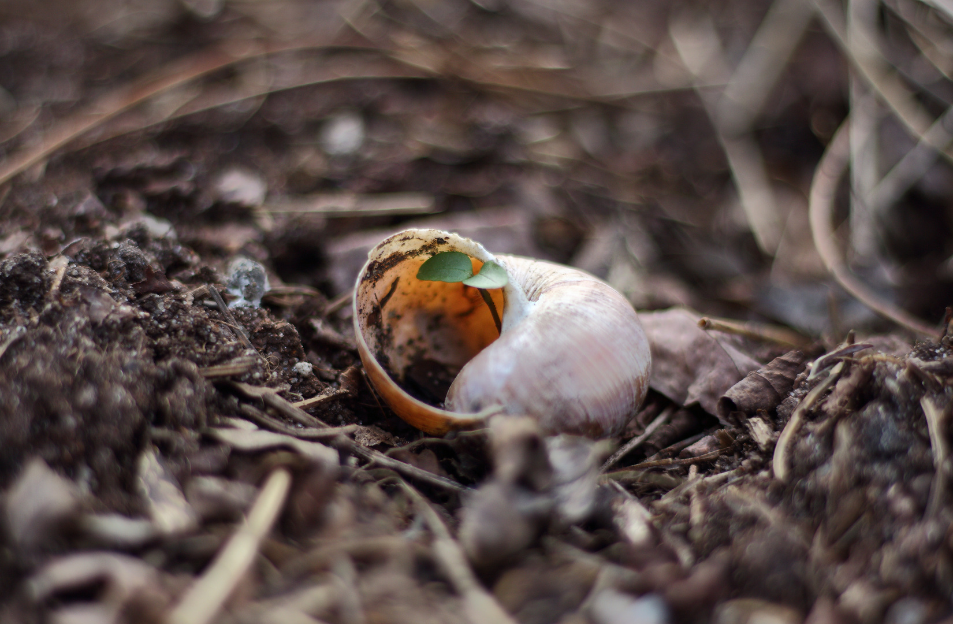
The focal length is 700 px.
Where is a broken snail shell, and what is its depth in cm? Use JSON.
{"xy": [511, 367], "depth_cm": 7.0}
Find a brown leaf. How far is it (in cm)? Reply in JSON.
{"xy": [694, 358], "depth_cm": 9.1}
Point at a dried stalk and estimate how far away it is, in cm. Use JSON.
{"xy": [827, 242], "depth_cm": 12.6}
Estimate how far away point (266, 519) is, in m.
0.057
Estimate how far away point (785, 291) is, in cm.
12.6
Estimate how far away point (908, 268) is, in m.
0.127
